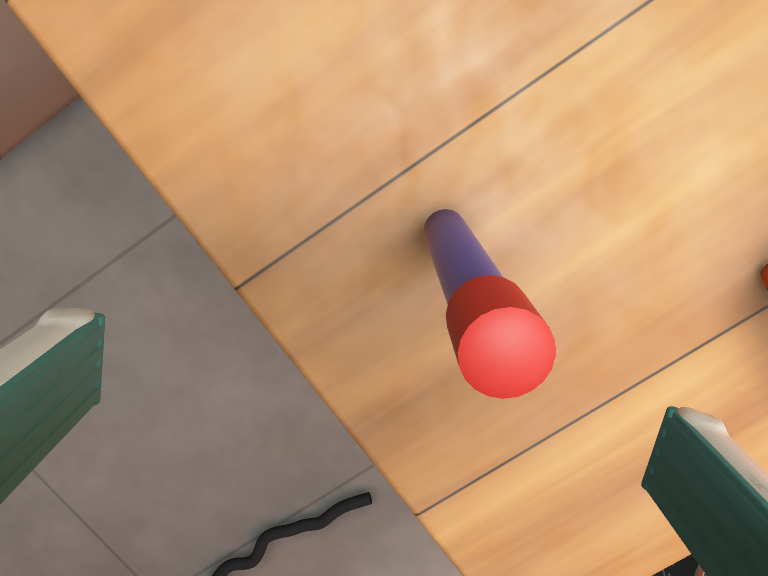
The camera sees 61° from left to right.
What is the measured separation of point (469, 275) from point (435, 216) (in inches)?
3.58

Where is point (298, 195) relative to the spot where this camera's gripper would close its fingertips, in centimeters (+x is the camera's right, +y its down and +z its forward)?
(-3.6, -6.8, 10.1)

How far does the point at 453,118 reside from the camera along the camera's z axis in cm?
26.3

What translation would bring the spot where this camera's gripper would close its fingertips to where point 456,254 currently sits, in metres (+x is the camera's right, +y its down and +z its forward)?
(0.022, -0.040, 0.032)

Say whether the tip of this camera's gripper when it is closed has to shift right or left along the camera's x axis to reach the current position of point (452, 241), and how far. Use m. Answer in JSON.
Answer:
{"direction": "right", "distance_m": 0.022}

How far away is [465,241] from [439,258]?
0.01 m

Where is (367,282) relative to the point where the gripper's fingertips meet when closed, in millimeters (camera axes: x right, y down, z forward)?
(-8, -32, 112)

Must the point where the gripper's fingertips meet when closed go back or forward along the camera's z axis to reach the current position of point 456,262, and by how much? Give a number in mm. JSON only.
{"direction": "forward", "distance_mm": 24}

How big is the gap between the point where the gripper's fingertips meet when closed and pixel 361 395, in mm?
129

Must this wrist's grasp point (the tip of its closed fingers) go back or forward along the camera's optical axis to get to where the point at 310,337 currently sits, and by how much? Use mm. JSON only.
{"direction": "forward", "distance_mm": 119}

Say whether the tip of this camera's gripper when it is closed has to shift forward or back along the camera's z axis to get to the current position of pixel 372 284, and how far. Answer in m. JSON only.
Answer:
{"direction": "forward", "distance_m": 0.112}

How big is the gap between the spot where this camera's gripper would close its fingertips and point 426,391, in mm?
130

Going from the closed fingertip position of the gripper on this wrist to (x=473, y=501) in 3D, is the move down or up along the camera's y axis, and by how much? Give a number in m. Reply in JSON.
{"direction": "down", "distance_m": 0.073}

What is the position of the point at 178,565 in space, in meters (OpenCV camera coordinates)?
(-0.420, 0.567, 1.335)

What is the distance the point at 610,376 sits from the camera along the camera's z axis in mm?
296

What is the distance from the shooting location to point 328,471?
1277 millimetres

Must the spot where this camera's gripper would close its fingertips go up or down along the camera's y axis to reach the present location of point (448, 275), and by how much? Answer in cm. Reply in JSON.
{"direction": "up", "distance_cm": 3.3}

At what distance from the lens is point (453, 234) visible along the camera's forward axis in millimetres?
226

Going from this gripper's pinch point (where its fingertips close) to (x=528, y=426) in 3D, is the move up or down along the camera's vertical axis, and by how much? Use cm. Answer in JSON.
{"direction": "down", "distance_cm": 3.5}

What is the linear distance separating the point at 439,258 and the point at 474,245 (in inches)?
0.49
